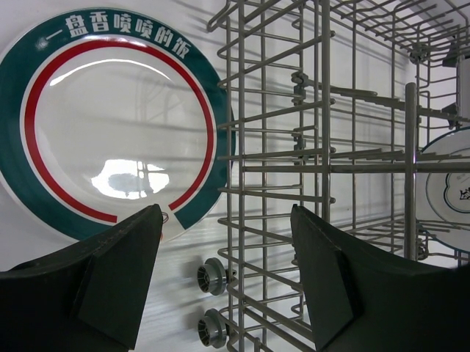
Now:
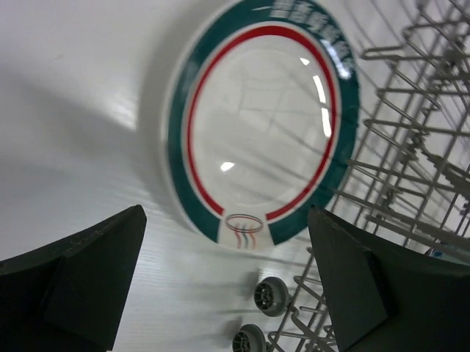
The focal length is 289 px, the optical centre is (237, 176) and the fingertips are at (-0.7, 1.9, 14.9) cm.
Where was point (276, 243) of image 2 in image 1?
[186, 227]
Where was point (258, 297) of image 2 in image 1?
[202, 282]
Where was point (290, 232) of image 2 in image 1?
[200, 212]
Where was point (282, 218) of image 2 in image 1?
[187, 202]
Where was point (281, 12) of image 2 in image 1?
[80, 29]
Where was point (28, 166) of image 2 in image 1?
out of view
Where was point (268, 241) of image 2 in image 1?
[177, 228]
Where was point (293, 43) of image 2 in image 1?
[113, 49]
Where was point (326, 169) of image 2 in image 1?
[215, 141]
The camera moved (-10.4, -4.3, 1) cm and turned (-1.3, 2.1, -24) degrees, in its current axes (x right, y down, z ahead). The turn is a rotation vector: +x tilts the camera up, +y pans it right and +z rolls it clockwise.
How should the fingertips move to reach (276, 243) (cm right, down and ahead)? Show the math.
In image 1: (186, 227)
Lens distortion: small
With the camera's turn undone = (186, 227) rotated by (1.3, -2.1, 24) degrees = (160, 193)
Parallax in x = 160 - 276 = -116 px
Pixels from centre = 160 - 237 = -77 px
Depth = (focal length × move right - pixels from centre × move ahead) / parallax = (289 × (-10.4) - (-77) × 1) / (-116) = (-3005.6 - (-77)) / (-116) = -2928.6 / (-116) = 25.2 cm
Right of the camera = (x - centre x) × depth / focal length = (276 - 237) × 25.2 / 289 = 3.4 cm
Down from the camera = (y - centre y) × depth / focal length = (243 - 176) × 25.2 / 289 = 5.8 cm
From the fingertips = (right, down, depth) - fingertips = (3.4, 5.8, 25.2) - (-0.7, 1.9, 14.9) = (4.1, 3.9, 10.3) cm
Would the fingertips close on that exact spot? no
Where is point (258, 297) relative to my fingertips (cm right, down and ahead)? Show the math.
In image 1: (202, 282)
Lens distortion: small
With the camera's turn undone = (202, 282) rotated by (1.3, -2.1, 24) degrees = (153, 250)
Parallax in x = 153 - 258 = -105 px
Pixels from centre = 153 - 237 = -84 px
Depth = (focal length × move right - pixels from centre × move ahead) / parallax = (289 × (-10.4) - (-84) × 1) / (-105) = (-3005.6 - (-84)) / (-105) = -2921.6 / (-105) = 27.8 cm
Right of the camera = (x - centre x) × depth / focal length = (258 - 237) × 27.8 / 289 = 2.0 cm
Down from the camera = (y - centre y) × depth / focal length = (297 - 176) × 27.8 / 289 = 11.6 cm
From the fingertips = (right, down, depth) - fingertips = (2.0, 11.6, 27.8) - (-0.7, 1.9, 14.9) = (2.7, 9.7, 12.9) cm
Would the fingertips close on that exact spot? no
